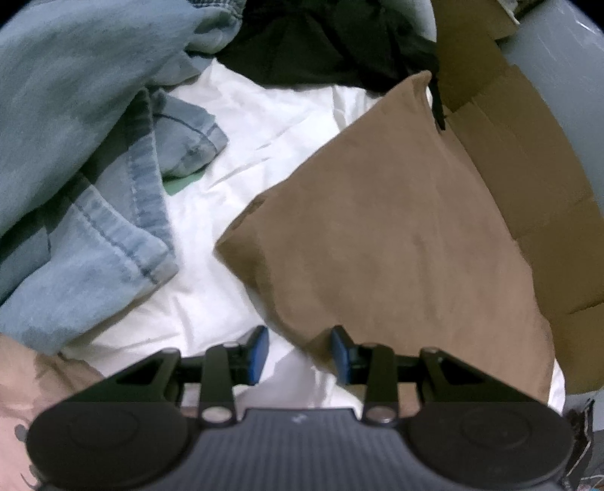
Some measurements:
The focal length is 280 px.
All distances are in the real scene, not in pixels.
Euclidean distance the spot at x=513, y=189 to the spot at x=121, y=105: 0.58 metres
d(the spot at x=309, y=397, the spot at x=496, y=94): 0.57 metres
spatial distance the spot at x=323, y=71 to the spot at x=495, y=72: 0.39 metres
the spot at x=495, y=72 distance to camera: 0.32 metres
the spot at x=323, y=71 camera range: 0.22 metres
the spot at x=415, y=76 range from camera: 0.23 metres
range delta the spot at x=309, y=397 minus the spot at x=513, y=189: -0.25 metres
